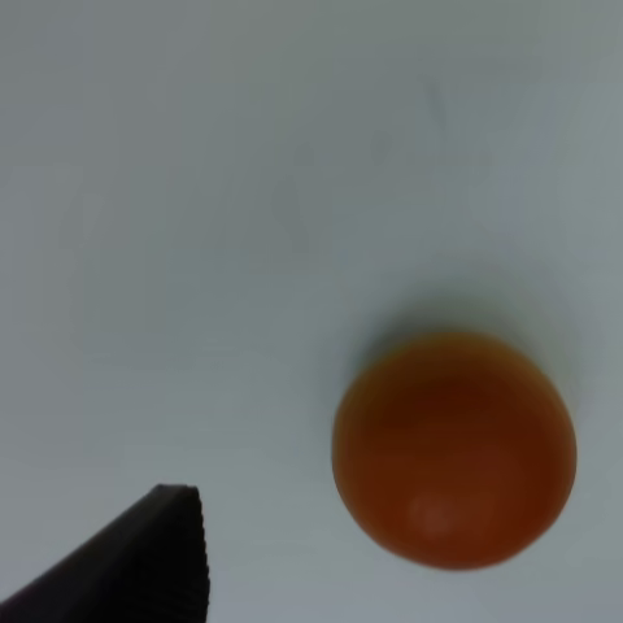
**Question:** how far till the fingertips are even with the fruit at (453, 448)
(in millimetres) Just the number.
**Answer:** 73

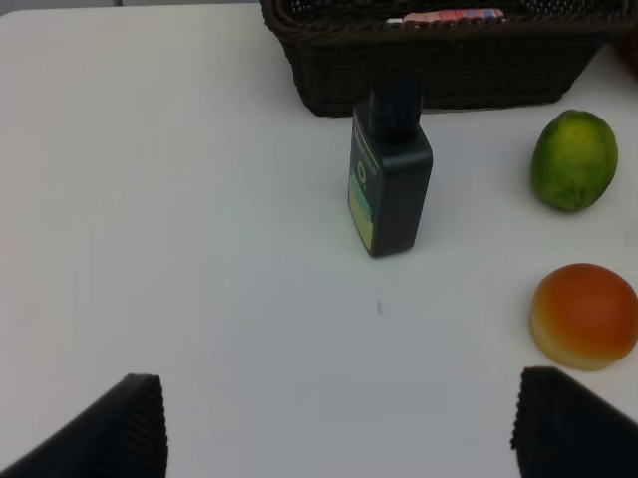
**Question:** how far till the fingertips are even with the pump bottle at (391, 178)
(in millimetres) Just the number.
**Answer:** 240

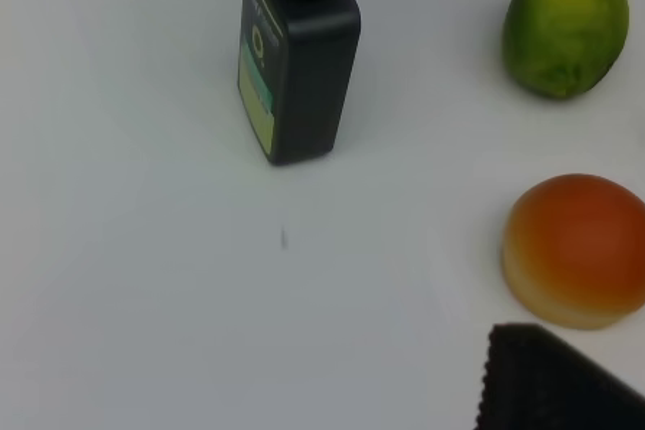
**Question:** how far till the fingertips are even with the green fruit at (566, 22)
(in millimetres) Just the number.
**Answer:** 312

